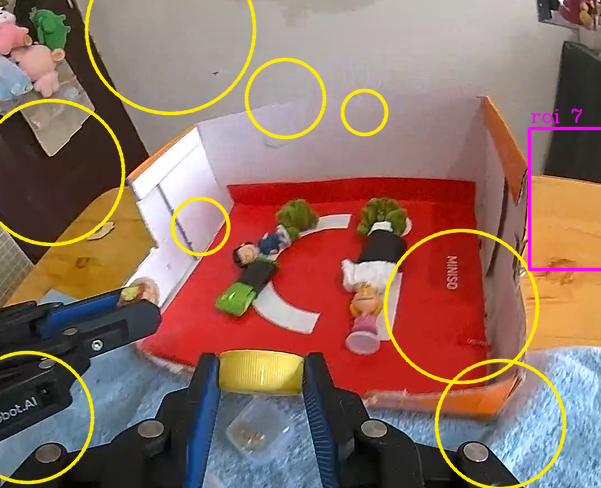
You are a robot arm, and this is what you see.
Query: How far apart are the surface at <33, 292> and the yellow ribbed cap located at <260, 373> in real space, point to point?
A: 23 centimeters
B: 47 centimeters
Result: B
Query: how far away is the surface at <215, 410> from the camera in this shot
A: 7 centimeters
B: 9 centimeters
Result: B
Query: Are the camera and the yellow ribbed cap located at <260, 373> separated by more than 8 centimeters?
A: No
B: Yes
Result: B
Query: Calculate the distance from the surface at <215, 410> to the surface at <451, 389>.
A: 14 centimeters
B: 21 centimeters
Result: A
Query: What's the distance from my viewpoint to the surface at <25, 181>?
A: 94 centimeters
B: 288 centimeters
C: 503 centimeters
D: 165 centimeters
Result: A
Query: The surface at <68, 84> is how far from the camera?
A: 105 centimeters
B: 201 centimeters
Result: A
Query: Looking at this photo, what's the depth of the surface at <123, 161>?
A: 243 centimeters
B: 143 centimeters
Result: B
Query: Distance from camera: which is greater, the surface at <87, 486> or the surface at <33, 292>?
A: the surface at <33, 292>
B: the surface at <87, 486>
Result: A
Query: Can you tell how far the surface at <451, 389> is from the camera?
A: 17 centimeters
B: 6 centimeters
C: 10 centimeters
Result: A
